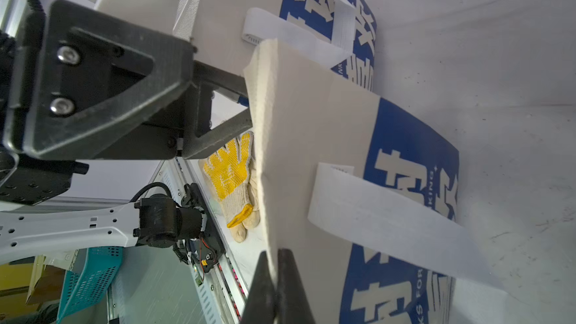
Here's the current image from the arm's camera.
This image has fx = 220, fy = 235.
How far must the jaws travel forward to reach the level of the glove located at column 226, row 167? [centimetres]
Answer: Close to 35.1cm.
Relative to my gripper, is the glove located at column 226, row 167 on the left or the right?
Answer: Going by the photo, left.
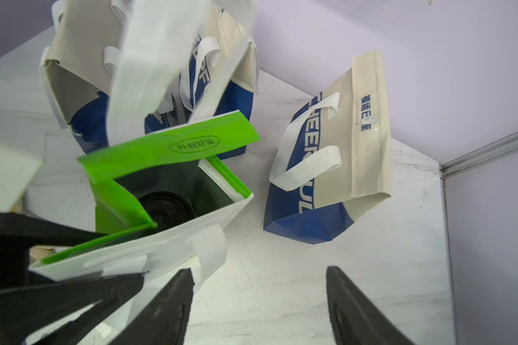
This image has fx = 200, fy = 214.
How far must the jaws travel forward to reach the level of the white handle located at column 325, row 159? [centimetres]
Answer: Close to 14.3cm.
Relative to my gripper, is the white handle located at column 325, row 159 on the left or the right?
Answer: Going by the photo, right.
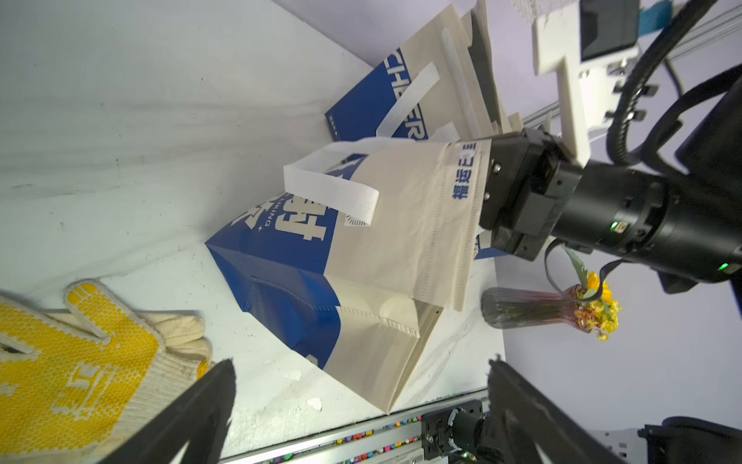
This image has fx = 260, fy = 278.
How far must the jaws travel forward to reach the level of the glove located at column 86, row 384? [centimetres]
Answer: Close to 10.4cm.
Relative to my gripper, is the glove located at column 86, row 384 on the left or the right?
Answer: Going by the photo, left.
